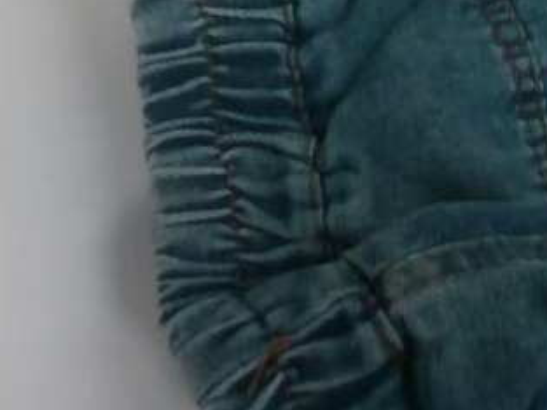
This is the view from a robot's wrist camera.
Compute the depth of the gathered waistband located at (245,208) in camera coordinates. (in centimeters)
27.2 cm.
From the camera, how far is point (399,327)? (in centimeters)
25.4 cm.
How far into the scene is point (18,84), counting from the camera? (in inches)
11.6 in.
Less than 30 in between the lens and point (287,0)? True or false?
True.
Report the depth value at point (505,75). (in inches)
11.2 in.
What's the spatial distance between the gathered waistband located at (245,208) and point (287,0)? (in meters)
0.061 m.
